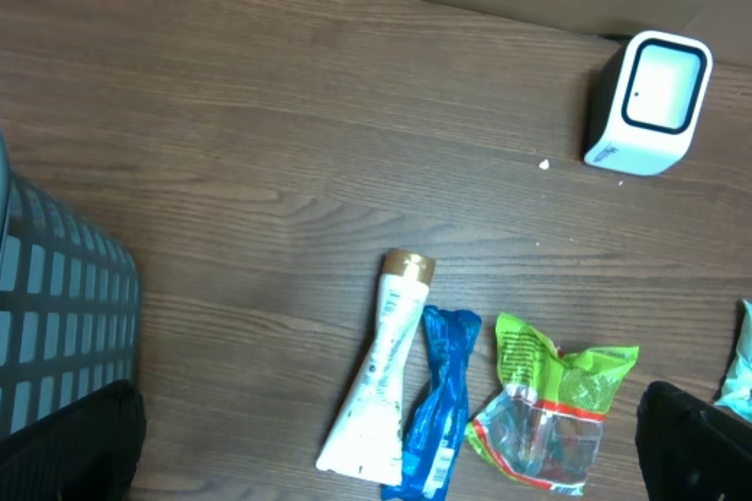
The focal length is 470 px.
**Is the target, the small packet at (x=533, y=433), left or right of where the fingers are? Return JSON.**
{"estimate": "right"}

**How far in front of the end effector tip, along its axis, is the snack packet at (x=449, y=326) (centimetres)? Return JSON.**
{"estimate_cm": 29.8}

**How deep is the small packet at (x=533, y=433) relative to the fingertips, in the gripper's pointing direction (centimetres)? Return JSON.**
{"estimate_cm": 23.1}

**If the gripper moves 22 centimetres in the direction it points, is it still short of the grey slatted basket at (x=28, y=278), or not? Return JSON.**
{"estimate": false}

**The grey slatted basket at (x=28, y=278) sideways from the fingers: how far (centimetres)? Return JSON. Use signs: + is right.**
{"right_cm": -18.6}

**distance left right from fingers to the snack packet at (x=449, y=326) (centimetres)? Return JSON. Count right as positive.**
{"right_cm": 6.4}

